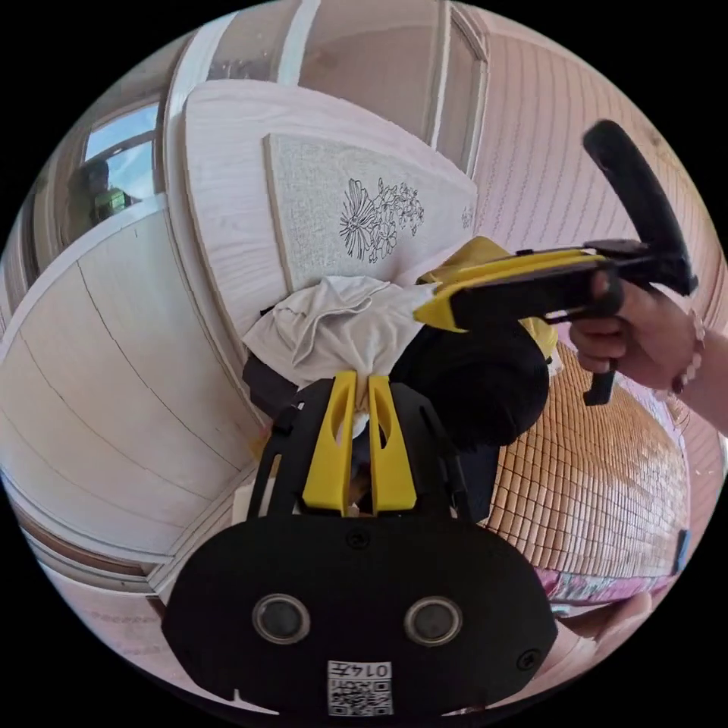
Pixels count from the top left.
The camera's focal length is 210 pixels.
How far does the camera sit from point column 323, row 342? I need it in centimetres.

20.3

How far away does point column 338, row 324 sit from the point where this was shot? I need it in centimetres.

21.1

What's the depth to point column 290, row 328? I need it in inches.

9.8

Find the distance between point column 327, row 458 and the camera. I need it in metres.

0.072

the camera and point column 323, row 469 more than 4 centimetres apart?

Yes

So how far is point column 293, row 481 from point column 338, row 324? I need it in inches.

6.7

